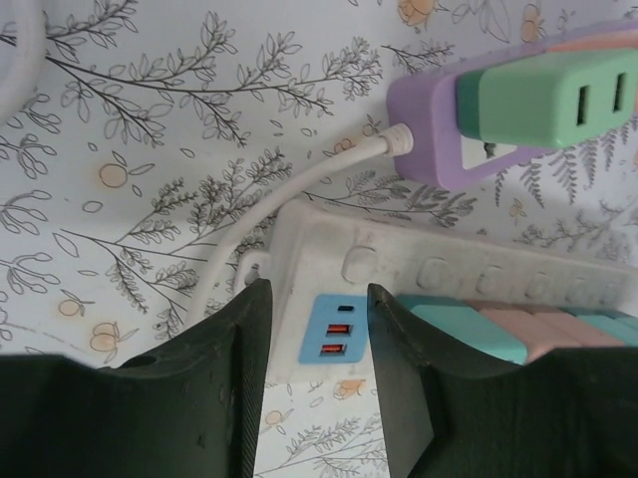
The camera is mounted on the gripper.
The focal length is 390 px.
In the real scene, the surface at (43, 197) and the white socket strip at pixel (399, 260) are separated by 14.0 centimeters, point to point.
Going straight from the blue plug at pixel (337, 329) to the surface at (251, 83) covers 10.9 centimeters.
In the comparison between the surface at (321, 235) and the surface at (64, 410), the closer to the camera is the surface at (64, 410).
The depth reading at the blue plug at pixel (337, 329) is 17.2 centimeters.
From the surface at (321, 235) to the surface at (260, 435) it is 12.9 centimeters.
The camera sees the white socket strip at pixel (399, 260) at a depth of 17.3 centimeters.
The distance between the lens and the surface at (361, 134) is 18.0 centimeters.
